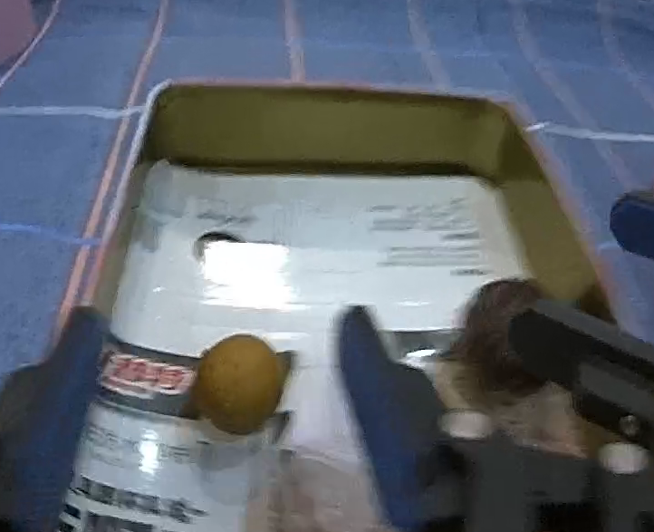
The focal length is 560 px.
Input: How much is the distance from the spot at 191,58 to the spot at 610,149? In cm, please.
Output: 25.9
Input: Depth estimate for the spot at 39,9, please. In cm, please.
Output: 34.4
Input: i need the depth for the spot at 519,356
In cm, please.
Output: 12.6
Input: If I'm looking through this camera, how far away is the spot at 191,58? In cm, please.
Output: 31.0
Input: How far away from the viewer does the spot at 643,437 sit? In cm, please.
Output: 9.0
